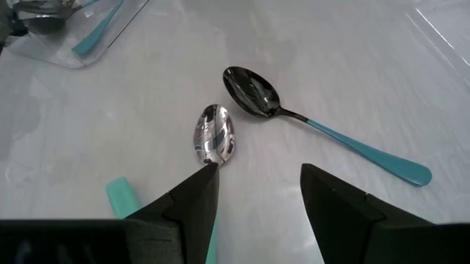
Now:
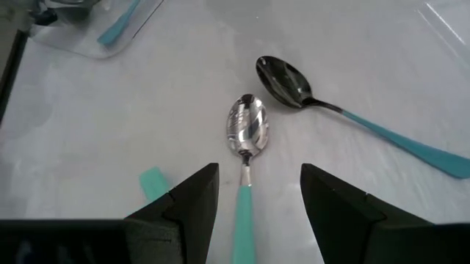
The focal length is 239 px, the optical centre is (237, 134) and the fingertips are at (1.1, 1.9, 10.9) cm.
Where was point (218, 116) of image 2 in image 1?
[188, 126]
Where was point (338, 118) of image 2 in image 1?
[304, 128]
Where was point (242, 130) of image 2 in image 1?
[207, 141]
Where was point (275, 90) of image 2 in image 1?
[241, 100]
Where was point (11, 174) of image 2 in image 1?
out of view
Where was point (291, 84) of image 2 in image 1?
[257, 94]
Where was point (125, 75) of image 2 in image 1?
[101, 85]
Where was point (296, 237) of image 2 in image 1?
[261, 243]
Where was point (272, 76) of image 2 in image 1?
[237, 86]
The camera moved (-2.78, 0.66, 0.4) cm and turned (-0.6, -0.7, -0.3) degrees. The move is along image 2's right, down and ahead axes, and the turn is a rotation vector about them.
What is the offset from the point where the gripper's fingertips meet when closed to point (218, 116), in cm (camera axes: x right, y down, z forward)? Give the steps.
In image 1: (188, 126)
Lens distortion: small
Corrected for the turn = (188, 126) rotated by (0.6, 0.7, 0.3) degrees = (191, 123)
Shift in x = 191 - 218 = -27 px
Pixels from centre = 191 - 237 = -46 px
Depth = (focal length * move right - pixels from centre * move ahead) / shift = (239 * (-2.78) - (-46) * 0.4) / (-27) = (-664.42 - (-18.4)) / (-27) = -646.02 / (-27) = 23.9 cm
Right of the camera = (x - centre x) * depth / focal length = (218 - 237) * 23.9 / 239 = -1.9 cm
Down from the camera = (y - centre y) * depth / focal length = (116 - 134) * 23.9 / 239 = -1.8 cm
Offset = (right, down, depth) - fingertips = (-1.9, -1.8, 23.9) - (1.1, 1.9, 10.9) = (-3.0, -3.7, 13.0) cm
Would closing now pinch that exact spot? no
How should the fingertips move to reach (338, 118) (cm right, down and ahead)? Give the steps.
In image 1: (304, 128)
Lens distortion: small
Corrected for the turn = (304, 128) rotated by (0.6, 0.7, 0.3) degrees = (307, 126)
Shift in x = 307 - 338 = -31 px
Pixels from centre = 307 - 237 = 70 px
Depth = (focal length * move right - pixels from centre * move ahead) / shift = (239 * (-2.78) - 70 * 0.4) / (-31) = (-664.42 - 28) / (-31) = -692.42 / (-31) = 22.3 cm
Right of the camera = (x - centre x) * depth / focal length = (338 - 237) * 22.3 / 239 = 9.4 cm
Down from the camera = (y - centre y) * depth / focal length = (118 - 134) * 22.3 / 239 = -1.5 cm
Offset = (right, down, depth) - fingertips = (9.4, -1.5, 22.3) - (1.1, 1.9, 10.9) = (8.3, -3.4, 11.4) cm
Would closing now pinch that exact spot? no
